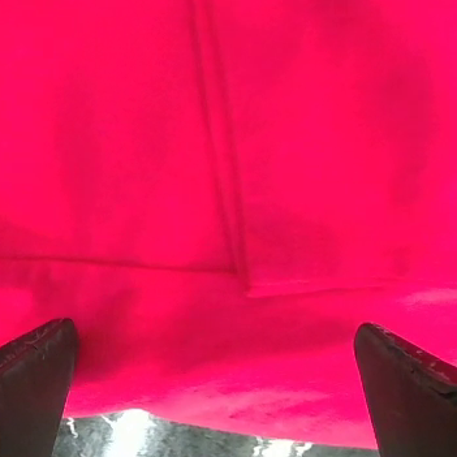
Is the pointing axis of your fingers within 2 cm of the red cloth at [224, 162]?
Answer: No.
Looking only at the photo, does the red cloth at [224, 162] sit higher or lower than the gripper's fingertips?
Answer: In the photo, the red cloth at [224, 162] appears higher than the gripper's fingertips.
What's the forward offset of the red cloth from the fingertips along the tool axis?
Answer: It's 3.1 cm.
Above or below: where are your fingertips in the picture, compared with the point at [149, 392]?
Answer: In the picture, the fingertips are above the point at [149, 392].
